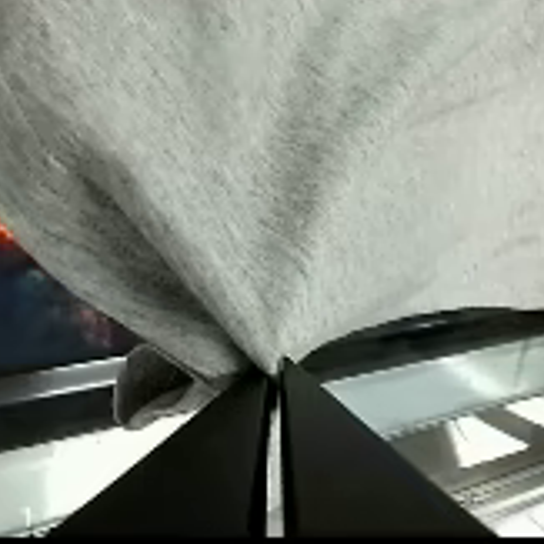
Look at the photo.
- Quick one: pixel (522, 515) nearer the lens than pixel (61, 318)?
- No
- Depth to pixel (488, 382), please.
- 18.1 inches
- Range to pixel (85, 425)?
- 12.9 inches
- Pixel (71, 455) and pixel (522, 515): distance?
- 11.7 inches
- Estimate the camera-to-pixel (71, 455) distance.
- 12.9 inches
